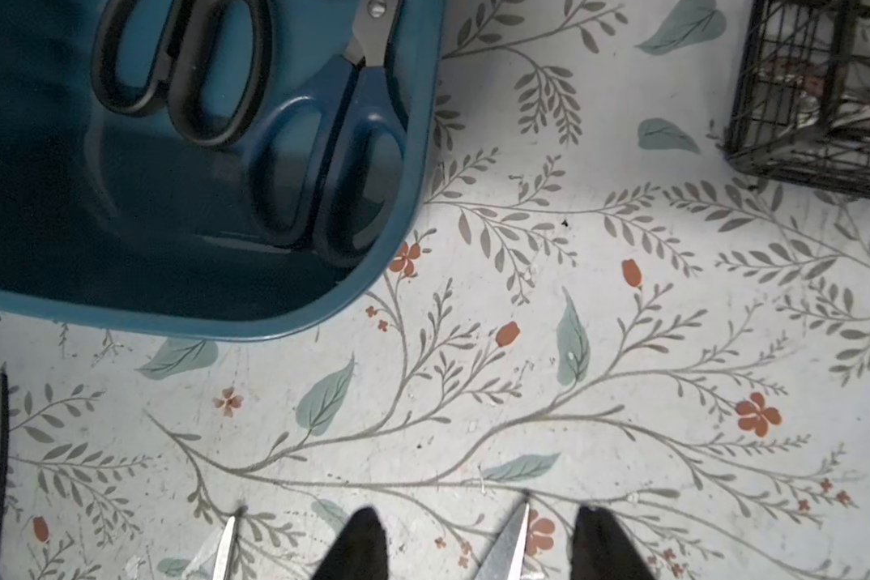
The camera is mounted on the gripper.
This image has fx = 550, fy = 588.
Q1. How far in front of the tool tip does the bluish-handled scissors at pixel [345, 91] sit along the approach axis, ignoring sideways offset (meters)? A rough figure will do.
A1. 0.14

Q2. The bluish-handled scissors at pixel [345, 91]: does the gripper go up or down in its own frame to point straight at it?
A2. up

